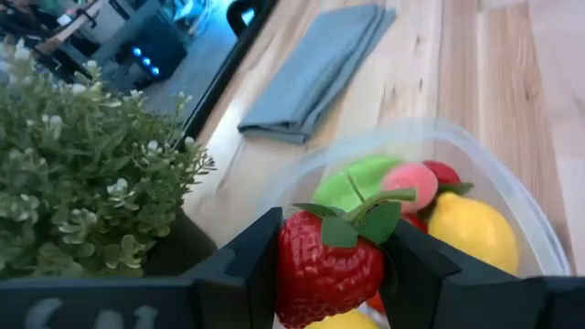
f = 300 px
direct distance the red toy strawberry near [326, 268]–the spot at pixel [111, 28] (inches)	143.2
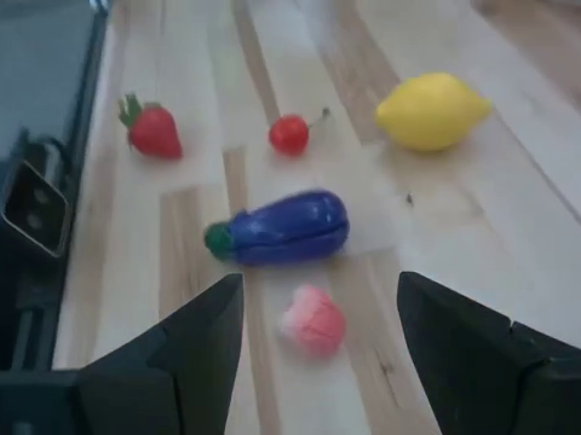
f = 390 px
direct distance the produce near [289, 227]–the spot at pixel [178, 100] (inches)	6.7
